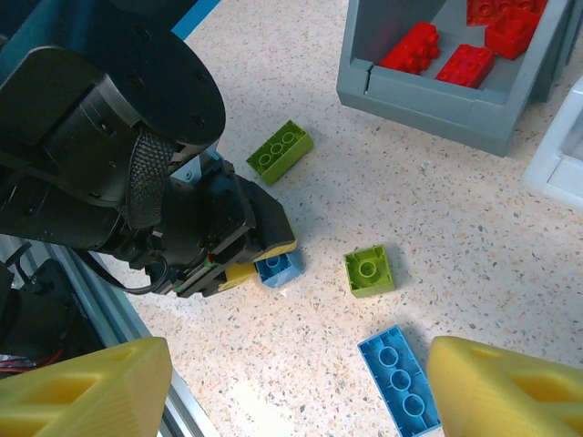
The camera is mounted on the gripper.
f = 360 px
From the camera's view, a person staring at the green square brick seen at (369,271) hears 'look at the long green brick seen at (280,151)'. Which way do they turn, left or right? left
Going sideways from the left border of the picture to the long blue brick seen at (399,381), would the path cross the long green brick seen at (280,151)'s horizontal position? yes
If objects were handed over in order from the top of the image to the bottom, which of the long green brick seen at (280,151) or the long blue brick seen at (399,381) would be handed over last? the long blue brick
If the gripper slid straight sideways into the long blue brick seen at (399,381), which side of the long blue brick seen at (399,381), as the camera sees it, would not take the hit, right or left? right
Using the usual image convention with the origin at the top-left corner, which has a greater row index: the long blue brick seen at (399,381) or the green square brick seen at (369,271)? the long blue brick
